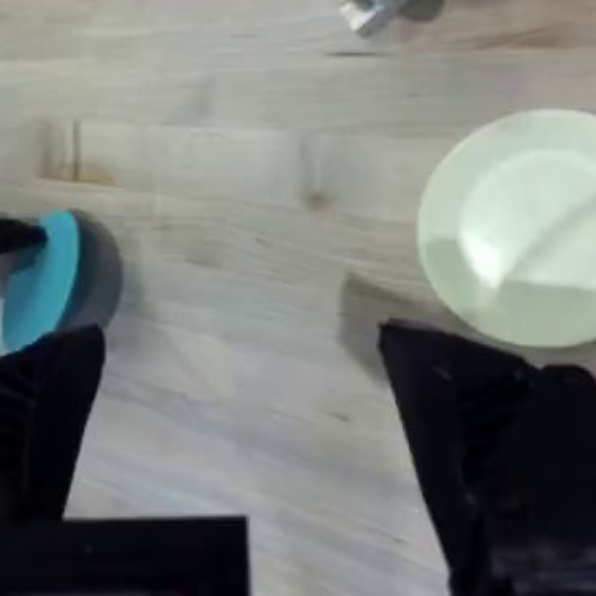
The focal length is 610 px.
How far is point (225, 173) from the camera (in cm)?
39.2
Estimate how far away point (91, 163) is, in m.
0.450
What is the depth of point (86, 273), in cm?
45.3
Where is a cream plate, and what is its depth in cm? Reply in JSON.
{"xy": [552, 216], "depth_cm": 29.3}
